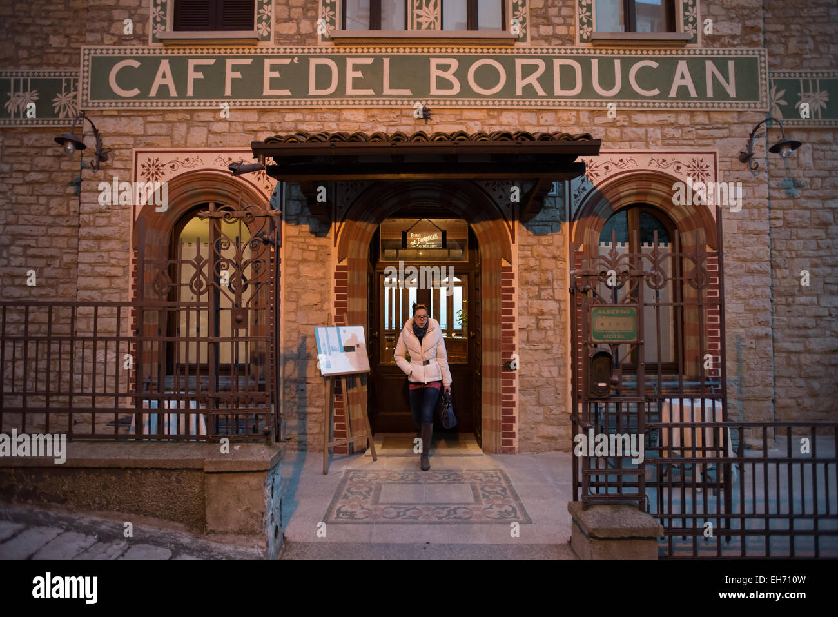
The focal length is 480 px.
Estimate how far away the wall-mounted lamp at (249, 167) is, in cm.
479.7
